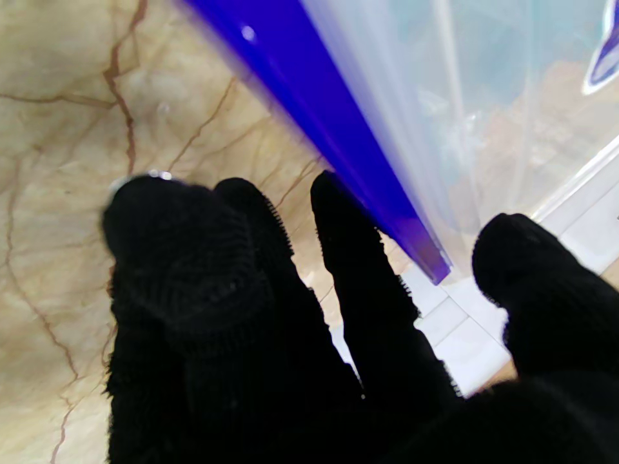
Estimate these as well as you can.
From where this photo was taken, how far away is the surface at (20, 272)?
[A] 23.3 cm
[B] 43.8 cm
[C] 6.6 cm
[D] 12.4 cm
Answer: D
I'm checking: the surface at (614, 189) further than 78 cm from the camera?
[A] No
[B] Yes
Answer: A
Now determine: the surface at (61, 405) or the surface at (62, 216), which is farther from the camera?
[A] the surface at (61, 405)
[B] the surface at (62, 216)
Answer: A
